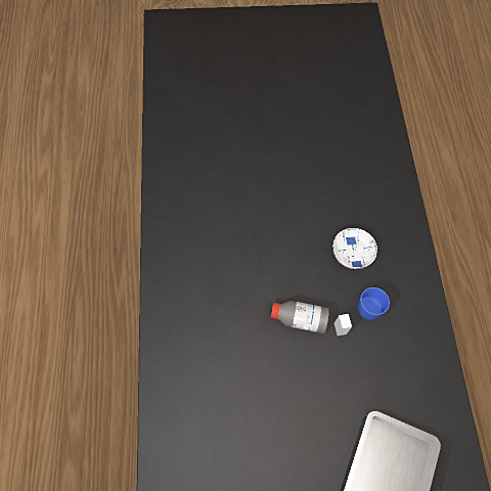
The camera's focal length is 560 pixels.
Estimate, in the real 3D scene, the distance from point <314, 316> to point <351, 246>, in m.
0.198
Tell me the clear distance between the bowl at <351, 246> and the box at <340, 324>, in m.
0.108
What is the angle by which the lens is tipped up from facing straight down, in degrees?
25
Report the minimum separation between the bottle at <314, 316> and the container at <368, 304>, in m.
0.062
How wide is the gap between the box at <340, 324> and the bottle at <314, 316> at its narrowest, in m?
0.019
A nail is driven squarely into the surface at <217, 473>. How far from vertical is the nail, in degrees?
0
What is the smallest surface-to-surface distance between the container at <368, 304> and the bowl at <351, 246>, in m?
0.052
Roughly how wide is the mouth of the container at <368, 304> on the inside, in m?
0.052
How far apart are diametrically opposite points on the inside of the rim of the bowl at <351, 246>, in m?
0.087
